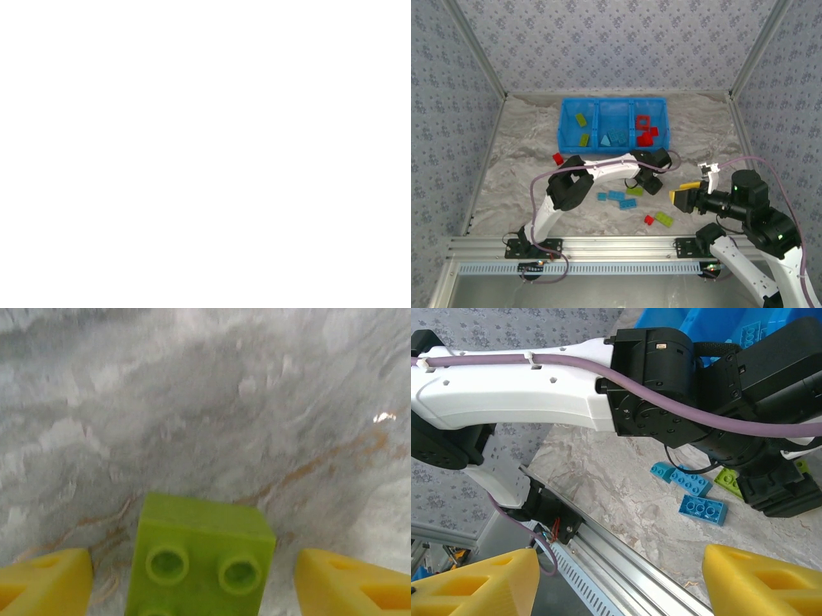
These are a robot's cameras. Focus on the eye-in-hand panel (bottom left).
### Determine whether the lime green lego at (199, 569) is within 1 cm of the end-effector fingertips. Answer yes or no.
no

